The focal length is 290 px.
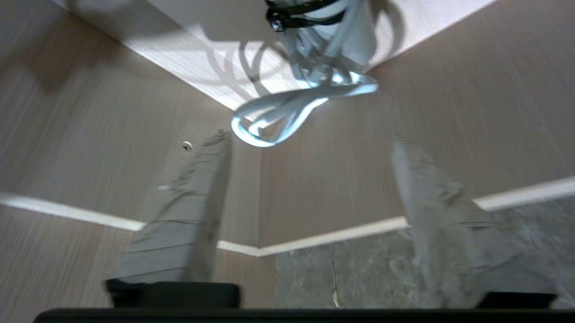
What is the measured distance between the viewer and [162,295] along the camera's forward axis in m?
0.06

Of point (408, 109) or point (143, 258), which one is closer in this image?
point (143, 258)

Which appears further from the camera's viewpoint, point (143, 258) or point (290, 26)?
point (290, 26)

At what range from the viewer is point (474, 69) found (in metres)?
0.18

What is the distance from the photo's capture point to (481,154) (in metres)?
0.16

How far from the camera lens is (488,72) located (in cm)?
17.1

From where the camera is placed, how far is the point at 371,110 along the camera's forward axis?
21.8cm

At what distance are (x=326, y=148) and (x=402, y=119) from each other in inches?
2.43

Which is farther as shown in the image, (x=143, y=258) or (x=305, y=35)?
(x=305, y=35)

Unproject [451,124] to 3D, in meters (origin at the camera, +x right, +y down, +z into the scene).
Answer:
(0.099, -0.023, 0.175)

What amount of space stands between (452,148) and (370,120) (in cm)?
6.3

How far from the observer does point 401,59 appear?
217mm

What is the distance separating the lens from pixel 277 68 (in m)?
0.22

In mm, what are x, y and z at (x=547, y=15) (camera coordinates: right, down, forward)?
(144, -82, 160)

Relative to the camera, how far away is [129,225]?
0.571ft

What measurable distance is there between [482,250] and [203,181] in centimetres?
8.1

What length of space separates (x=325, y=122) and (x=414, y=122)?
0.244ft

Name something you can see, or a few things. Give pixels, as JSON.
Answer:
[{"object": "loose coiled cord", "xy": [292, 103]}]
